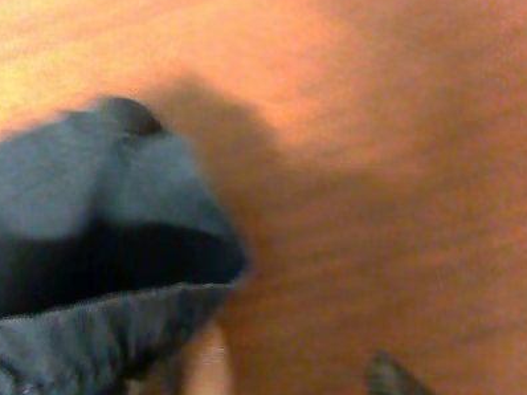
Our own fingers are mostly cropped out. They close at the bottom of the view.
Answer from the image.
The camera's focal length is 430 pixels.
Operator: Determine whether the cloth at (35, 279) is positioned to the right of the gripper in the frame. Reply YES or NO.
Robot: NO
Operator: Estimate the camera's range to the cloth at (35, 279). (Unit: centimetres)
Robot: ~13.4 centimeters
